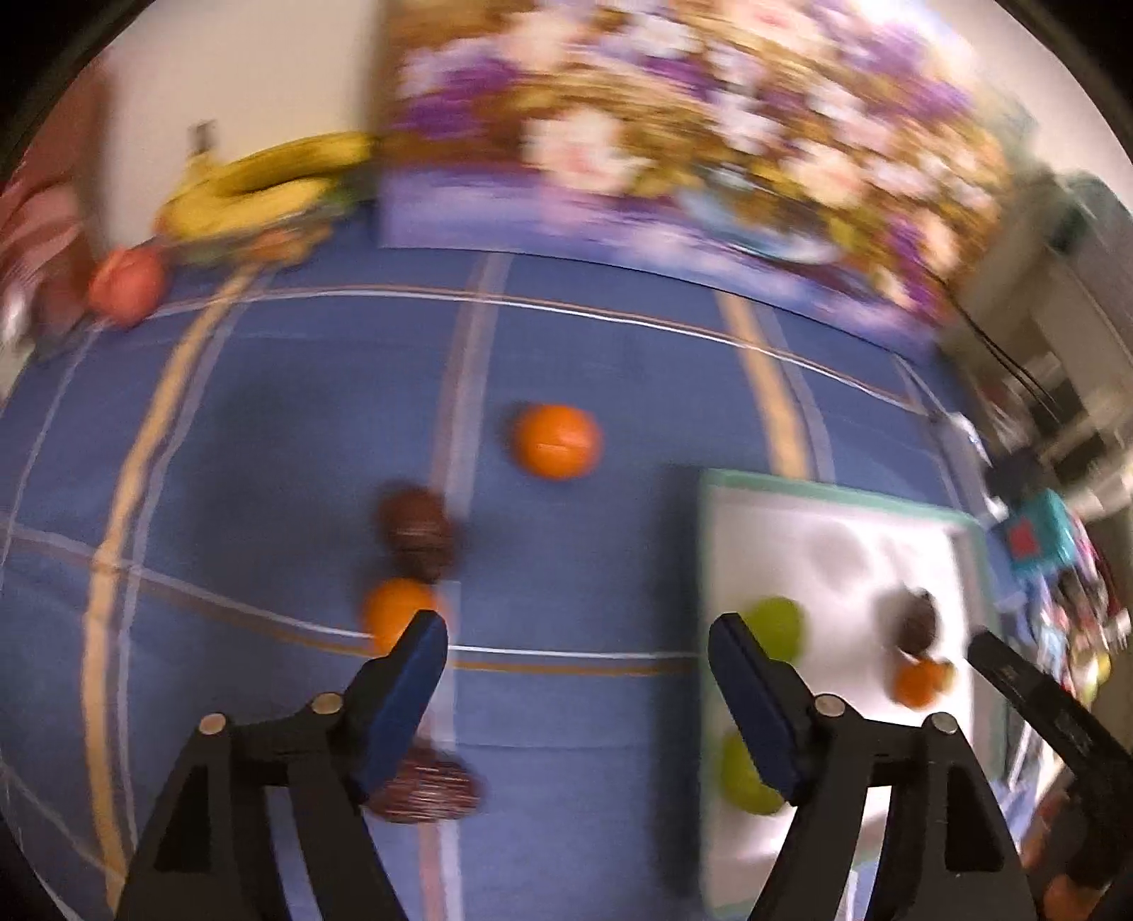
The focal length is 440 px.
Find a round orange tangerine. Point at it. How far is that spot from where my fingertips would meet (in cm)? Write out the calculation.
Where the fingertips would meet: at (572, 610), depth ≈ 13.1 cm
Round orange tangerine: at (556, 443), depth ≈ 20.7 cm
Forward = object depth − fingertip depth = 20.7 − 13.1 = 7.6 cm
Right of the fingertips ≈ -0.7 cm
Down from the fingertips ≈ -6.1 cm
Distance = √(forward² + right² + down²) = √(7.6² + (-0.7)² + (-6.1)²) = 9.8 cm
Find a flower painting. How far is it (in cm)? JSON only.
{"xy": [823, 181], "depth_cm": 24.2}
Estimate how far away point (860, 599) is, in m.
0.23
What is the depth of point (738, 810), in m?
0.17
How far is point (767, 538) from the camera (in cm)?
23.7
